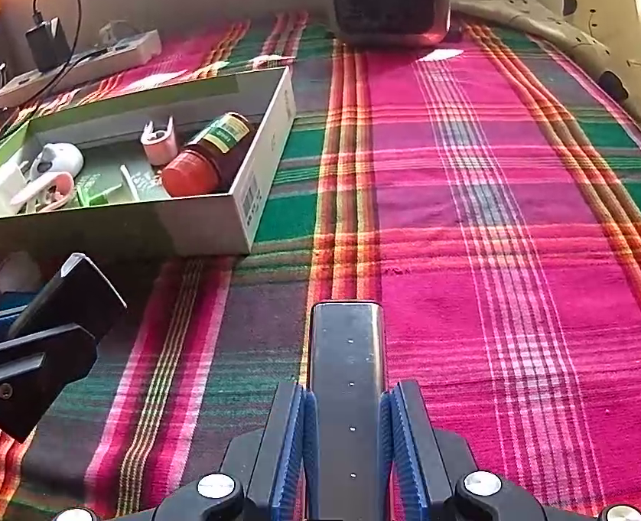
Which sits further from the lens, the spot at pixel 322,367 or the spot at pixel 581,217?
A: the spot at pixel 581,217 B: the spot at pixel 322,367
A
Can you tell me whether the dark bar at 346,430 or the spot at pixel 141,21 is closer to the camera?
A: the dark bar at 346,430 B: the spot at pixel 141,21
A
Checking: how far is the spot at pixel 623,441 from my camera right now?
A: 6.6 cm B: 12.7 cm C: 3.4 cm
B
distance from camera to the spot at pixel 317,454?
A: 15.3 cm B: 10.4 cm C: 4.8 cm D: 7.1 cm
B
Camera-wise, the spot at pixel 351,311 or the spot at pixel 366,4, which is closer?
A: the spot at pixel 366,4 B: the spot at pixel 351,311
B
Please compute the straight-line distance between the spot at pixel 366,4 and the dark bar at 346,430.
A: 39.6 cm B: 150.7 cm C: 77.3 cm
A
